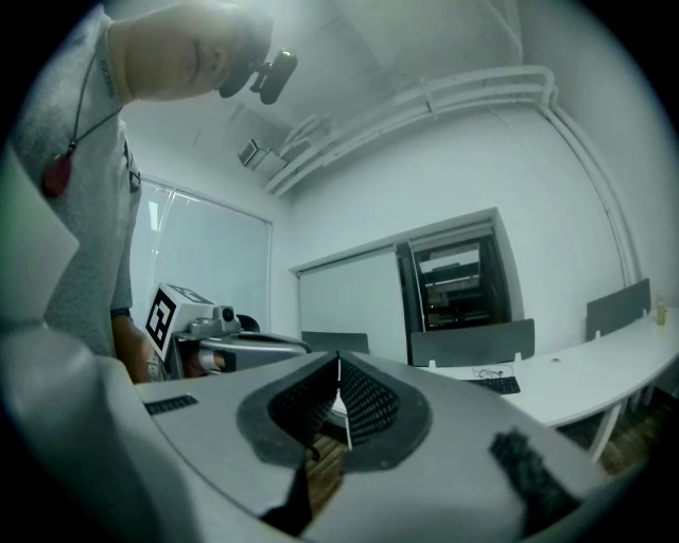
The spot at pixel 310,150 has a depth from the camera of 1.39 metres.
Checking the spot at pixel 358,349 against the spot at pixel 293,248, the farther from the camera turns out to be the spot at pixel 293,248.
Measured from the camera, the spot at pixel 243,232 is 1.59 metres away.
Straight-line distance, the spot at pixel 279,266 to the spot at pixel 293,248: 0.29 metres.
